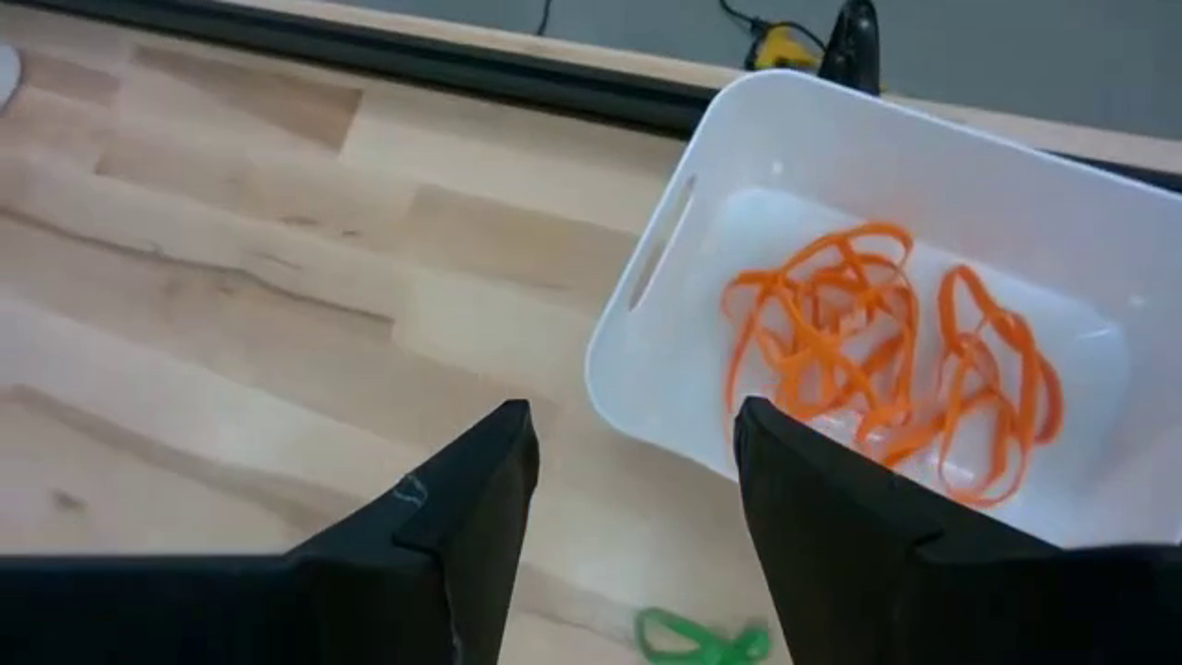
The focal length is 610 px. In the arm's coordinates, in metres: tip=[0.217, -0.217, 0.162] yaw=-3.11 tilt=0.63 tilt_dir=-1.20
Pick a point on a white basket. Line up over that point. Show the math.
White basket: pixel (809, 159)
Going straight down, the gripper lands at: (701, 455)
Error right in the image ≈ 0.052 m
Error up in the image ≈ 0.118 m
Image right, in the arm's axes = (cos(yaw), sin(yaw)) = (cos(-3.11), sin(-3.11)) = (-1.000, -0.032)
Image up, in the arm's axes = (-sin(yaw), cos(yaw)) = (0.032, -1.000)
Move = error right × image right + error up × image up = 0.052 × (-1.000, -0.032) + 0.118 × (0.032, -1.000) = (-0.048, -0.120) m
Goal = tip + move = (0.217, -0.217) + (-0.048, -0.120) = (0.169, -0.337) m
Length of the move = √((-0.048)² + (-0.120)²) = 0.129 m
Already lined up (within 0.02 m)? 0.129 ≥ 0.02, so no
